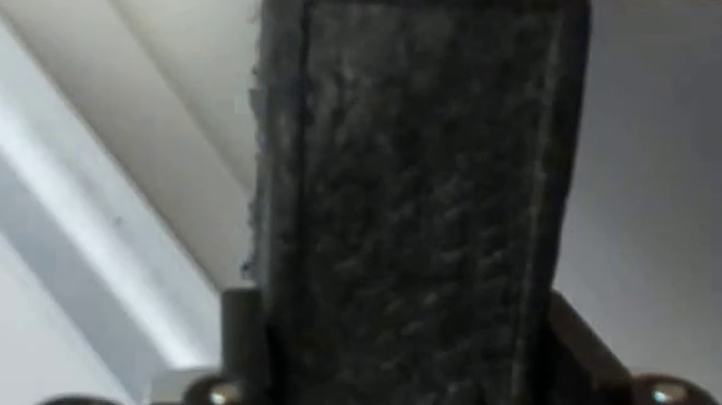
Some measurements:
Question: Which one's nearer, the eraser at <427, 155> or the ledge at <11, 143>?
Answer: The eraser, I think.

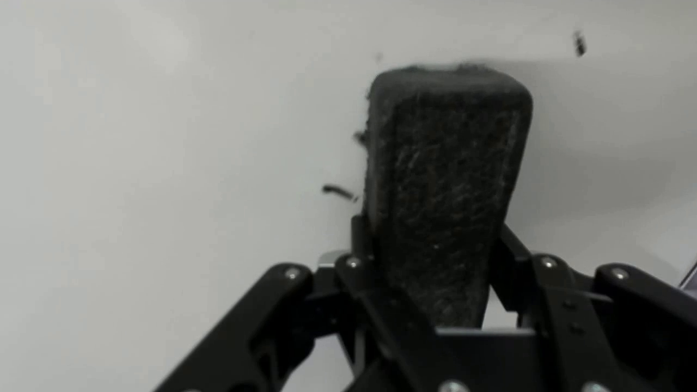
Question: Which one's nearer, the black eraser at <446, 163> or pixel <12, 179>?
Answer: The black eraser at <446, 163>, I think.

